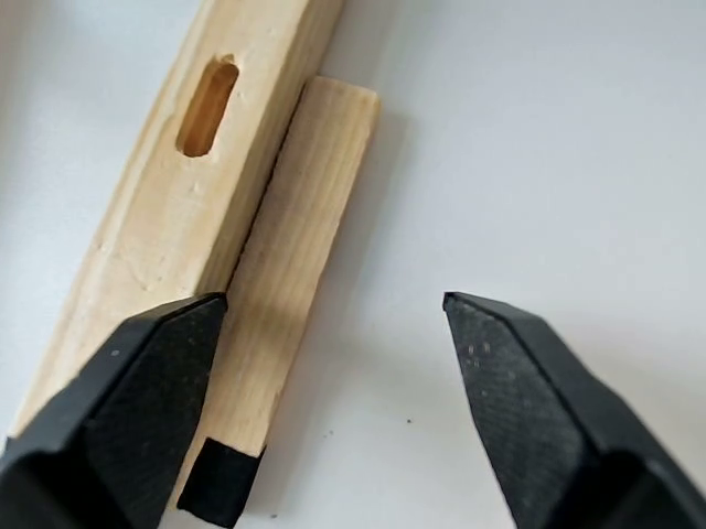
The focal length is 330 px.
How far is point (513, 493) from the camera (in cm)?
6.6
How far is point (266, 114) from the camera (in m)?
0.10
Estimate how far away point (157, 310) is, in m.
0.08
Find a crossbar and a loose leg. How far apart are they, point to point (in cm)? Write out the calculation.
Crossbar: at (296, 252), depth ≈ 10.8 cm
Loose leg: at (289, 231), depth ≈ 10.9 cm
Offset across the image ≈ 0.7 cm
Depth offset = 10.9 − 10.8 = 0.1 cm
Distance = √(offset across the image² + depth offset²) = √(0.7² + 0.1²) = 0.7 cm
